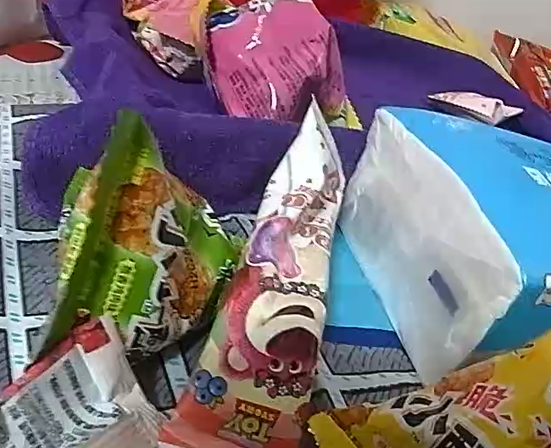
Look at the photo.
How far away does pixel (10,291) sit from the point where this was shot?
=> 14.1 cm or so.
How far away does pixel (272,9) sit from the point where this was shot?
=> 22.3 cm or so.
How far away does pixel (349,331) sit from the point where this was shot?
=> 16.8 cm or so.
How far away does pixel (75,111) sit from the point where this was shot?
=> 16.3 cm or so.
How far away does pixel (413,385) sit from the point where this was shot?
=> 15.5 cm or so.
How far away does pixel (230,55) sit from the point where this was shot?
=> 21.7 cm or so.
